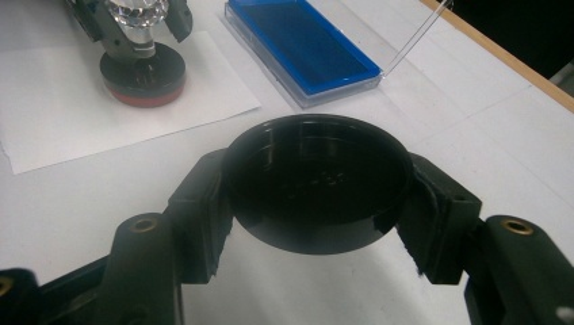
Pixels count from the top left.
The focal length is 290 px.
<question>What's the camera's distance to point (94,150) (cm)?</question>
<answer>16.9 centimetres or so.</answer>
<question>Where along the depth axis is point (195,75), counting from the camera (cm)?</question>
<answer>Depth: 22.5 centimetres.</answer>
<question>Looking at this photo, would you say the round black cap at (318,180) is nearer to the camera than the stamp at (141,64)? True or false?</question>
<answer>true</answer>
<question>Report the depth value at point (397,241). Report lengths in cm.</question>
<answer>Depth: 17.9 centimetres.</answer>
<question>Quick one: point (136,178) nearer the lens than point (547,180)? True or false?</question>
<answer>true</answer>
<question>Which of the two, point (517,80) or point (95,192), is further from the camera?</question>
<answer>Point (517,80) is farther.</answer>
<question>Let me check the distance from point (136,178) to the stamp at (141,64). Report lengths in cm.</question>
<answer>Close to 7.2 centimetres.</answer>
